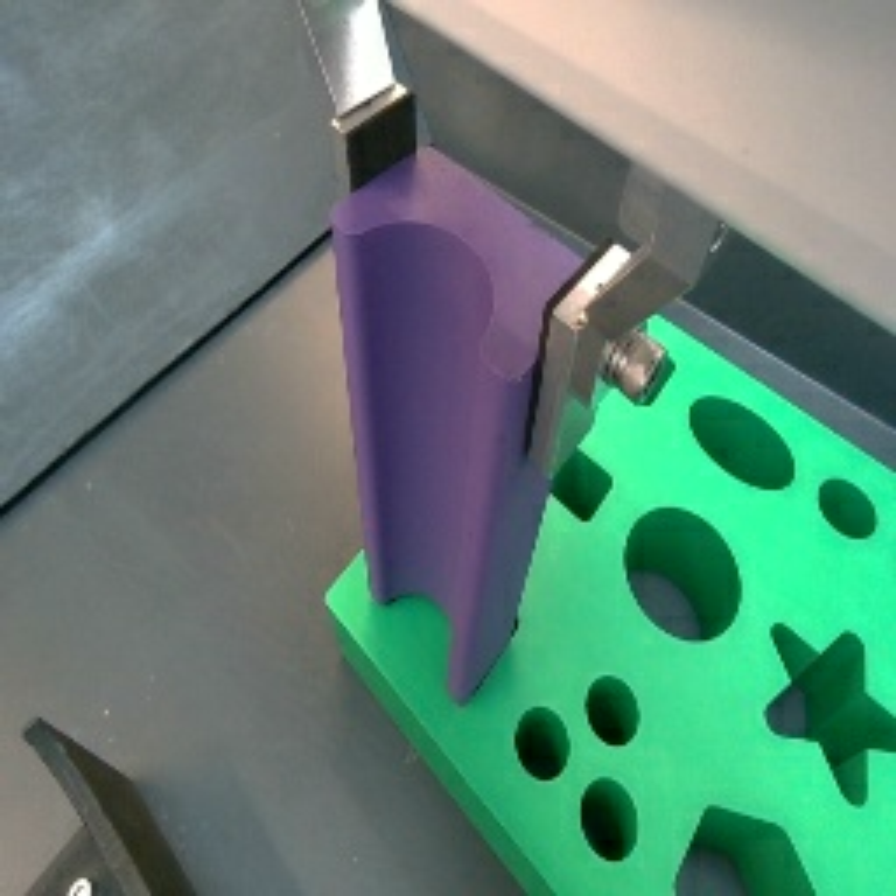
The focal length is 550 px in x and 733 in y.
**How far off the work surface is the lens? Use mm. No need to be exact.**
280 millimetres.

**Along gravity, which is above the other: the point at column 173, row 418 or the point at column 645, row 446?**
The point at column 645, row 446.

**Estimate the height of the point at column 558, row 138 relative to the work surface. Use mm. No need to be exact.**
45 millimetres.

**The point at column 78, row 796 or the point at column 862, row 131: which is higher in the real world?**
The point at column 862, row 131.

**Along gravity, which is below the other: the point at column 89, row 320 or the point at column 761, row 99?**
The point at column 89, row 320.

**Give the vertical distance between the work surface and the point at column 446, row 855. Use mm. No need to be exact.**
0 millimetres.

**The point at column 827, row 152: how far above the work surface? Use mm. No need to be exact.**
245 millimetres.

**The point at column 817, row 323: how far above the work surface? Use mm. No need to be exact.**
26 millimetres.

